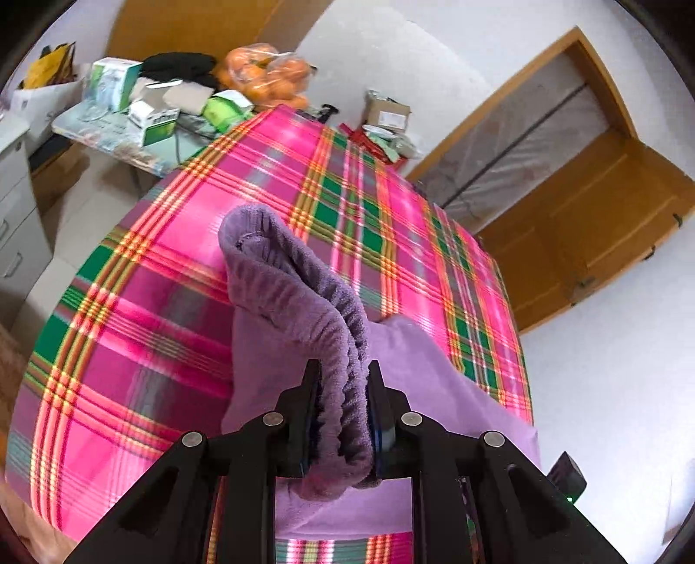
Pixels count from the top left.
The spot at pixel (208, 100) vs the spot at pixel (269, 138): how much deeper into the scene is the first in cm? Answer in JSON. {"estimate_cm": 9.5}
